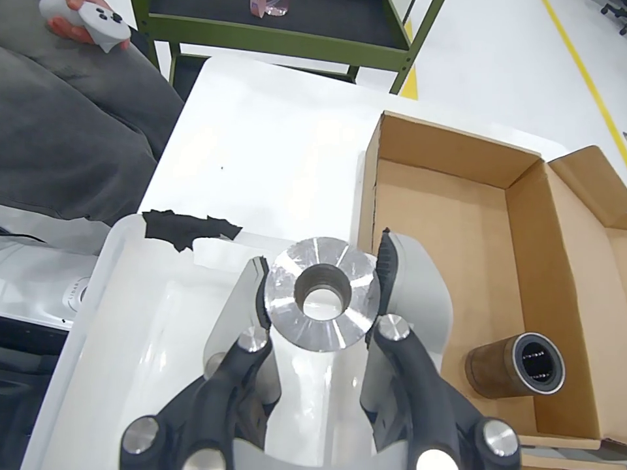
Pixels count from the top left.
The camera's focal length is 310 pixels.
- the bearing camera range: 25 cm
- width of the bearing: 5 cm
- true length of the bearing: 9 cm
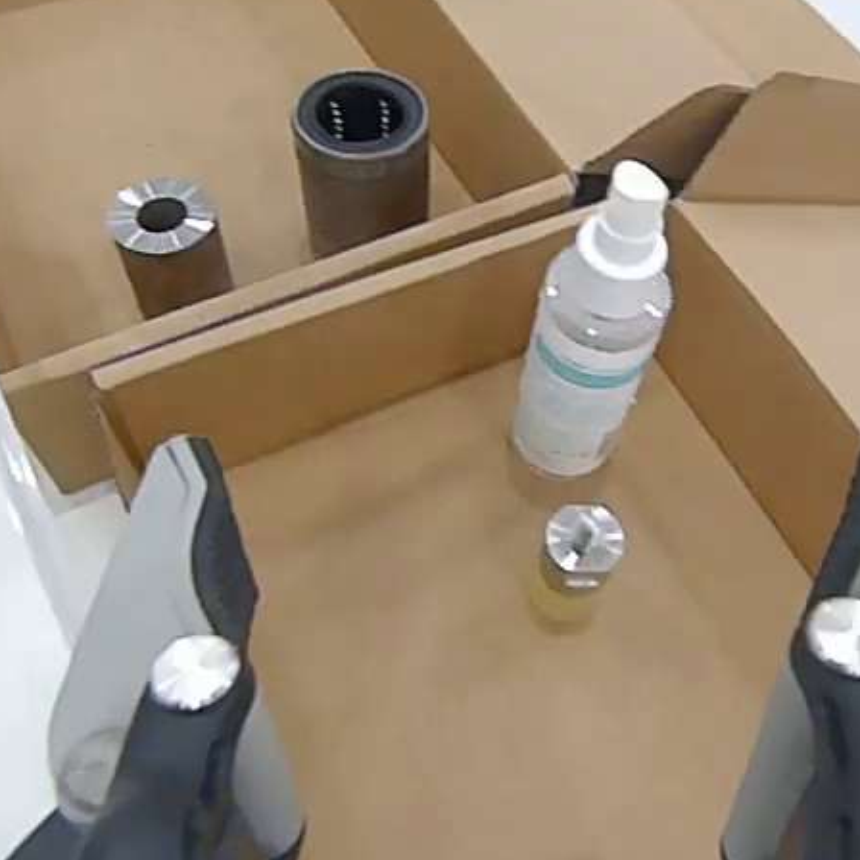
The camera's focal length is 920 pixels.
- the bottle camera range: 28 cm
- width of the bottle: 4 cm
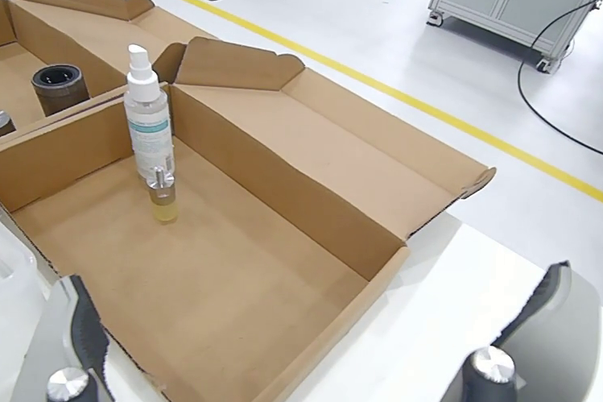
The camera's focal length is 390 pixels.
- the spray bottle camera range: 36 cm
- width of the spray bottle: 4 cm
